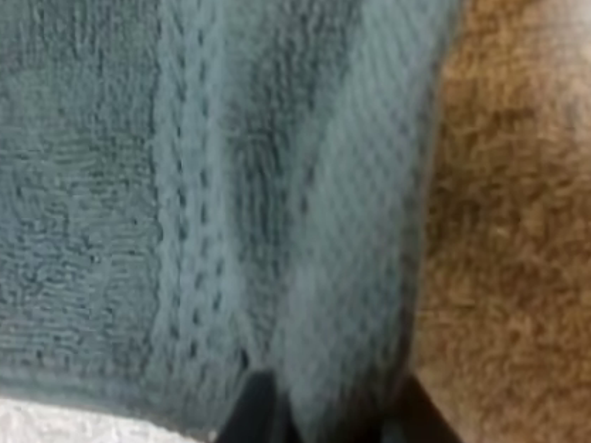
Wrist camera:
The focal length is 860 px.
The distance from the camera to the surface at (x=536, y=354) is 5.1 inches.
The surface at (x=561, y=193) has a depth from the camera of 5.0 inches.
From the viewpoint of this photo, the surface at (x=462, y=2) is 5.0 inches away.
The camera is separated from the surface at (x=461, y=135) by 5.1 inches.
In camera coordinates, the surface at (x=519, y=412) has a depth of 5.2 inches.
The distance from the camera to the surface at (x=269, y=54) is 5.3 inches.
The estimated distance from the surface at (x=519, y=412) to the surface at (x=461, y=135) is 1.7 inches.
A string stretched from the surface at (x=536, y=354) to the surface at (x=462, y=2) would measure 2.1 inches.
